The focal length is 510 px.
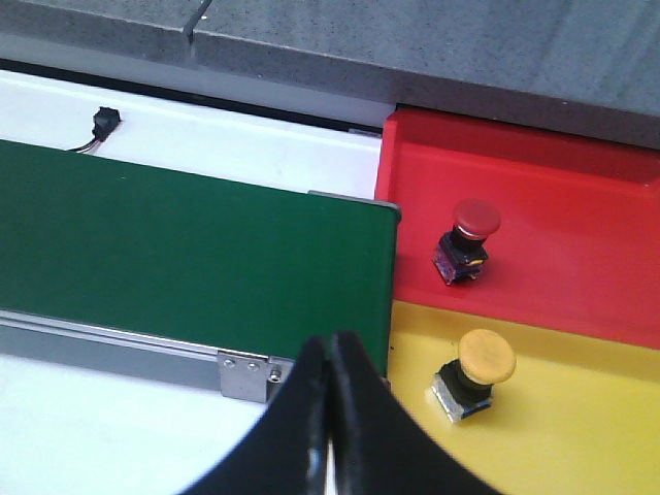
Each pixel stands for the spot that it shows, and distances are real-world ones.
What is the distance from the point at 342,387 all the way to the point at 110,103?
1.869 feet

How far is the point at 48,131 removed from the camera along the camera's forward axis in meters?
0.535

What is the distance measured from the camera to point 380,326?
34.9 cm

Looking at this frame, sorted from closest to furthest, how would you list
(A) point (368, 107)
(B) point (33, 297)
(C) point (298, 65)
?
(B) point (33, 297), (C) point (298, 65), (A) point (368, 107)

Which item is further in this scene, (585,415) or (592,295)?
(592,295)

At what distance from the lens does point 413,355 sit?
0.414 m

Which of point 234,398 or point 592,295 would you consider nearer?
point 234,398

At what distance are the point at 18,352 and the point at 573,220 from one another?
20.39 inches

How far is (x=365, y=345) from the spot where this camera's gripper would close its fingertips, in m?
0.227

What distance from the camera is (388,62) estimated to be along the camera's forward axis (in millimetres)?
513

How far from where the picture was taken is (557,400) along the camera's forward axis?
1.311ft

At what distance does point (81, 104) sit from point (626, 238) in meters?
0.595

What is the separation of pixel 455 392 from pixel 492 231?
13.0 centimetres

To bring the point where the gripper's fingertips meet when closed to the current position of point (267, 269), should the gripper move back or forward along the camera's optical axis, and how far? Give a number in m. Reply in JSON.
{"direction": "forward", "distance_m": 0.253}

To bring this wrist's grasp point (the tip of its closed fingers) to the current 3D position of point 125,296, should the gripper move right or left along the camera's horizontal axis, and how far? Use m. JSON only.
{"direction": "left", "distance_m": 0.139}

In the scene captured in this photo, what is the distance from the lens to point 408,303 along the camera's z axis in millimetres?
409

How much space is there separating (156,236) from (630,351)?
0.377 metres

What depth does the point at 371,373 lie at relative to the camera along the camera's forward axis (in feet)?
0.305

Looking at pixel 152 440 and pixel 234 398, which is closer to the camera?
pixel 152 440

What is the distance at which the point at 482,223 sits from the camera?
16.05 inches

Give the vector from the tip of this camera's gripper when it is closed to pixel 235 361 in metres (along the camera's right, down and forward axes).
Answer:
(-0.062, 0.050, 0.216)

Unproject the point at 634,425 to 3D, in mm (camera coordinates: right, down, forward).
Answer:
(236, 145, 392)

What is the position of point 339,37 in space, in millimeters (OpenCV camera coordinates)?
(14, -207, 534)

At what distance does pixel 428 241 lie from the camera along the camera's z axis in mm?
491

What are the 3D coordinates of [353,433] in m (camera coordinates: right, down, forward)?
(0.004, 0.029, 0.075)

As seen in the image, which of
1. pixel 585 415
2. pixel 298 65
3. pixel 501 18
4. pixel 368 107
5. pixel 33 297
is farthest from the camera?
pixel 501 18

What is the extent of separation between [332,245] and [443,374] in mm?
125
